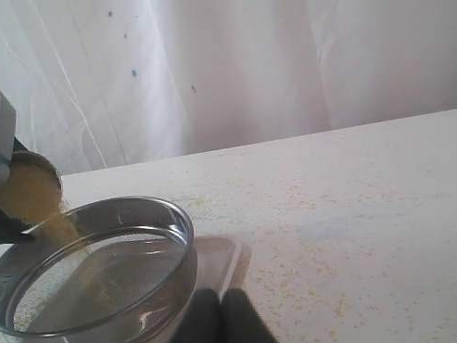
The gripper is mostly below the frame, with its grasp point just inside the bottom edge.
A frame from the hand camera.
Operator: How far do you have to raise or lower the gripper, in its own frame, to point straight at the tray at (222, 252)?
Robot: down by 5.8 inches
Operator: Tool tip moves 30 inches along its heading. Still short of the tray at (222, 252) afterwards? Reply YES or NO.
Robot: NO
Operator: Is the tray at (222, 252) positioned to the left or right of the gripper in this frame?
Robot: right
